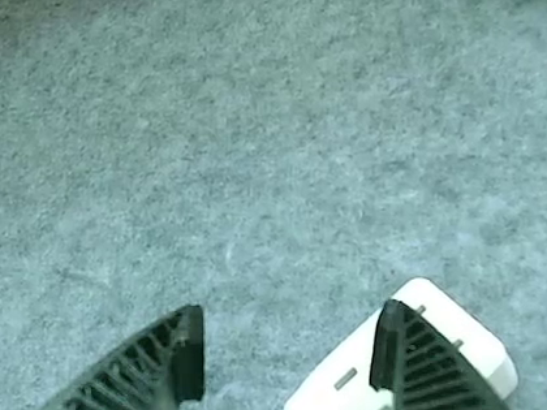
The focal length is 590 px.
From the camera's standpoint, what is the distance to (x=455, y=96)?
0.608 ft

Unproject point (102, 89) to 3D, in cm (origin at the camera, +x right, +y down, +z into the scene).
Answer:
(-7.8, -5.3, 26.6)

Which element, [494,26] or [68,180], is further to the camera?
[68,180]

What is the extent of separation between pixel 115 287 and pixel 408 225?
0.106 m

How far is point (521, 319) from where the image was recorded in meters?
0.148

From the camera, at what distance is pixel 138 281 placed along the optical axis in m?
0.206

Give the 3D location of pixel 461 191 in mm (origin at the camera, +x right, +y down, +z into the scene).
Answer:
(54, -4, 170)

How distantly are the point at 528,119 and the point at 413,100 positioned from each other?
0.116ft

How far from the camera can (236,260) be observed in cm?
19.3

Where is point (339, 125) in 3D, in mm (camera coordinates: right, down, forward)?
(22, -27, 200)

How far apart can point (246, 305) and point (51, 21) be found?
21.2cm

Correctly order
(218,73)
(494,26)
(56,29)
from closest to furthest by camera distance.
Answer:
(494,26) → (218,73) → (56,29)

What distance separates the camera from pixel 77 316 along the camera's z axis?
0.694ft

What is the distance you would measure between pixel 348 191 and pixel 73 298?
109mm

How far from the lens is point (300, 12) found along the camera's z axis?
9.15 inches

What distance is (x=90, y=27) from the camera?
0.292 metres

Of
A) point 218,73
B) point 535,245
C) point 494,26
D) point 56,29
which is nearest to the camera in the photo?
point 535,245

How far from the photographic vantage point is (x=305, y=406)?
13.9 centimetres

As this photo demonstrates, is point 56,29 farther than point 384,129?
Yes

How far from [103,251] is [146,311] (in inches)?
1.38

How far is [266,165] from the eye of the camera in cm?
20.5

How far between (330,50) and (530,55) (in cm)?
6.9

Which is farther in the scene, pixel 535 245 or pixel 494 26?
pixel 494 26
